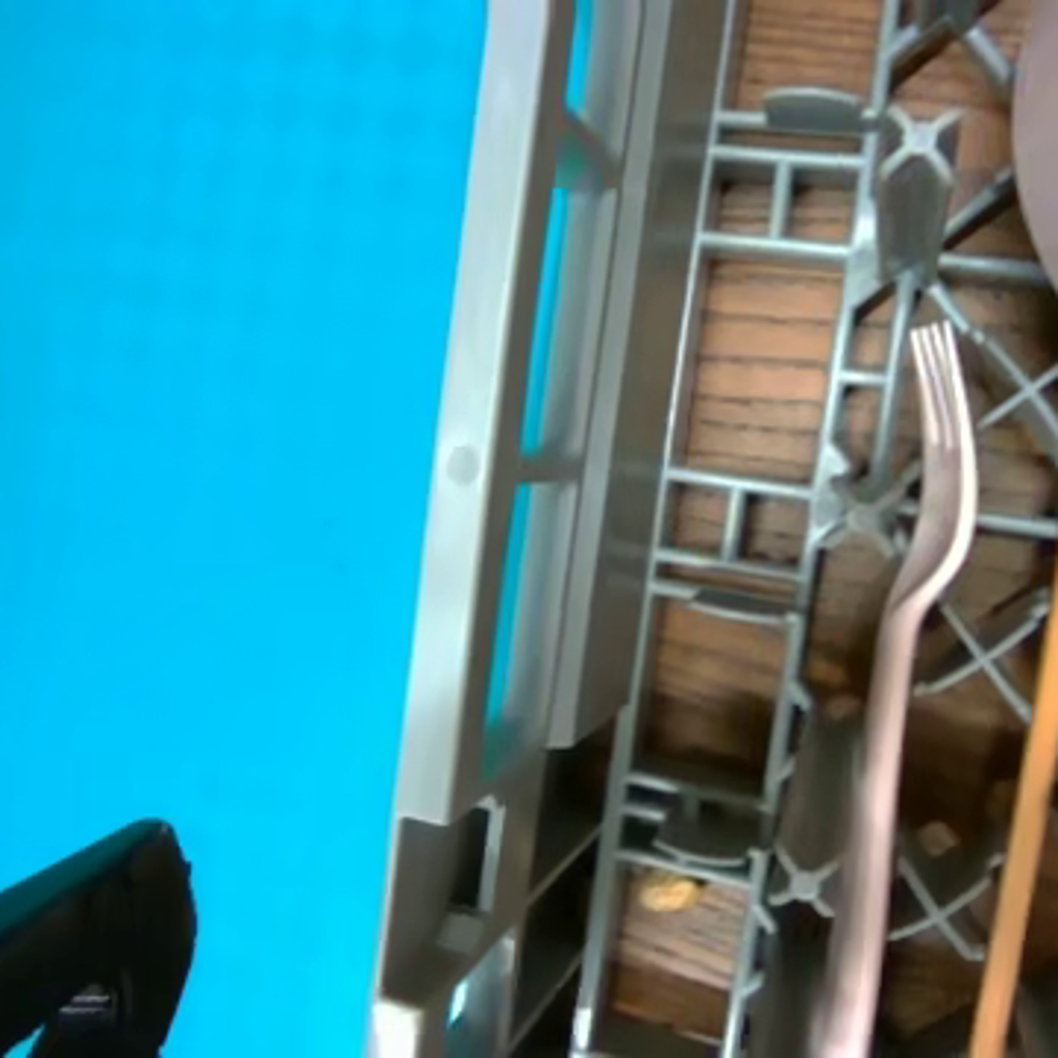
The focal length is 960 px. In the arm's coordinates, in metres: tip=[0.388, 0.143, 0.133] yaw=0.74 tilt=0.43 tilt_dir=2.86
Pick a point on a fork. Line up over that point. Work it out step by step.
Fork: pixel (947, 509)
Going straight down, the gripper lands at: (776, 637)
Gap right in the picture ≈ 0.035 m
Gap up in the picture ≈ 0.033 m
Picture right, in the arm's axes = (cos(yaw), sin(yaw)) = (cos(0.74), sin(0.74)) = (0.738, 0.674)
Picture up, in the arm's axes = (-sin(yaw), cos(yaw)) = (-0.674, 0.738)
Move = gap right · picture right + gap up · picture up = 0.035 · (0.738, 0.674) + 0.033 · (-0.674, 0.738) = (0.004, 0.048) m
Target = tip + move = (0.388, 0.143) + (0.004, 0.048) = (0.392, 0.191) m
Length of the move = √(0.004² + 0.048²) = 0.048 m
Lined up already (within 0.02 m)? 0.048 ≥ 0.02, so no
